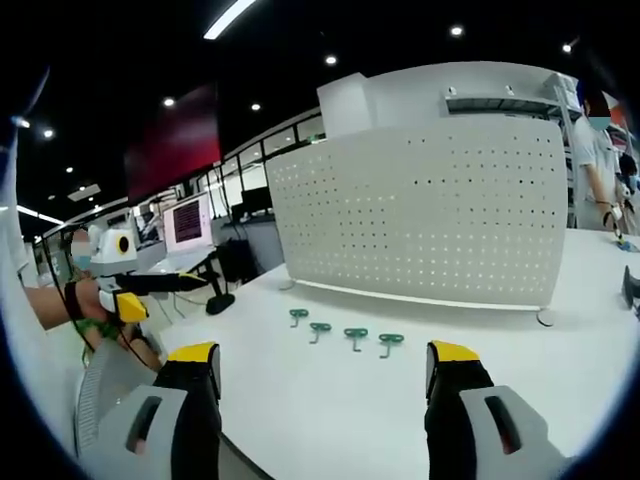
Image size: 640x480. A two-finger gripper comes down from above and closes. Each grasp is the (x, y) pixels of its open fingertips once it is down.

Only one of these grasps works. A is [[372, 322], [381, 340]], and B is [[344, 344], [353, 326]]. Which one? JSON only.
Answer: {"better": "B", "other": "misses"}

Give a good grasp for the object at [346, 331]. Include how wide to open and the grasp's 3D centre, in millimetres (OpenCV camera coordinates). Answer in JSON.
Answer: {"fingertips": [[335, 334], [377, 334]], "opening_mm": 78, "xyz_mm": [61, 161, 362]}

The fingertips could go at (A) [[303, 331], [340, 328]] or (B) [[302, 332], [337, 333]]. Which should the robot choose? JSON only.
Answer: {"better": "A", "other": "slips"}

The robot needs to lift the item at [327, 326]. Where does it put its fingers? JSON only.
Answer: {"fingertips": [[304, 327], [339, 329]]}

